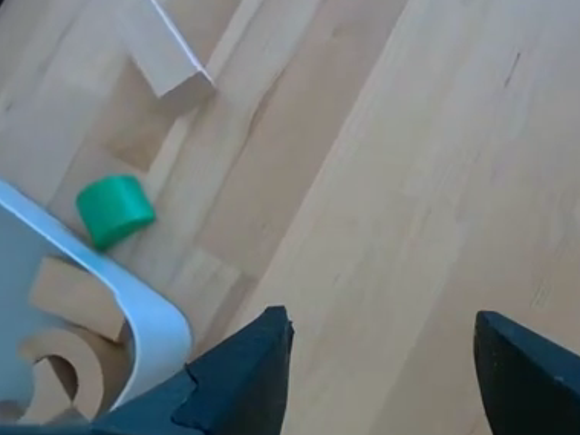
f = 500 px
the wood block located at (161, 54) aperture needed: 29 millimetres.
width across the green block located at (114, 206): 36 millimetres.
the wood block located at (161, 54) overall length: 65 millimetres.
